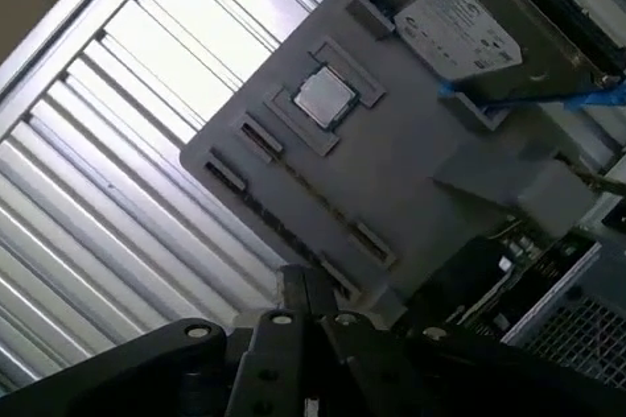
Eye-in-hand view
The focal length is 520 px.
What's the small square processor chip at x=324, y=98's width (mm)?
About 34 mm.

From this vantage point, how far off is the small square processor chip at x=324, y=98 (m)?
About 0.359 m.

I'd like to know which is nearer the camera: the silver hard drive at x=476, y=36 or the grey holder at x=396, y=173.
The silver hard drive.

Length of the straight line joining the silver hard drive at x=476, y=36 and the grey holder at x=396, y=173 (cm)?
About 12.6 cm.

